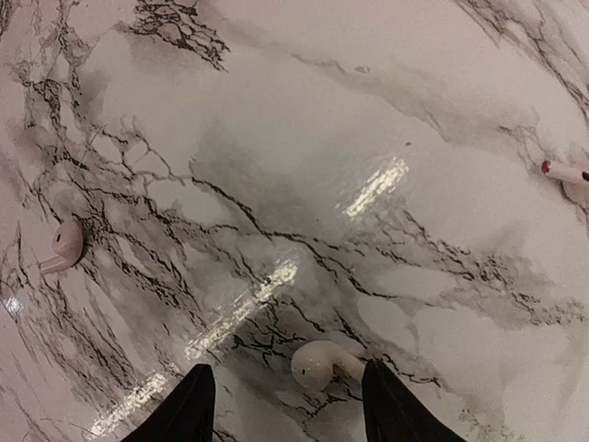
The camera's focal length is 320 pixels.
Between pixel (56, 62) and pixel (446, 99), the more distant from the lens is pixel (56, 62).
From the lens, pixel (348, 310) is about 10.6 cm away.
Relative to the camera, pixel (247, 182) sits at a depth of 11.3 cm.
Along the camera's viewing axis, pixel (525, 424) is 9.3 cm out.
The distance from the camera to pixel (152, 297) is 11.5 cm.
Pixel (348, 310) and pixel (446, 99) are 8.7 cm apart.
